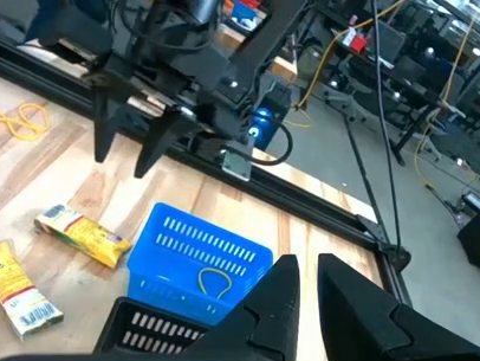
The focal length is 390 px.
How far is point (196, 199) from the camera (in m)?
0.581
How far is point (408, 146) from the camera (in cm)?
468.5
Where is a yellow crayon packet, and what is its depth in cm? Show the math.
Location: (62, 220)
Endpoints: (76, 246), (90, 219)
Size in the image = √((90 − 76)² + (246 − 219)²) = 30 px
True size ≈ 3.3 cm
Distance = focal length × true size ÷ size in the image = 390 × 3.3 ÷ 30 = 42.9 cm
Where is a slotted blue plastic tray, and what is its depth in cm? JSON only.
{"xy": [185, 246], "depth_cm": 46.8}
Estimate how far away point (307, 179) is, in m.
0.816
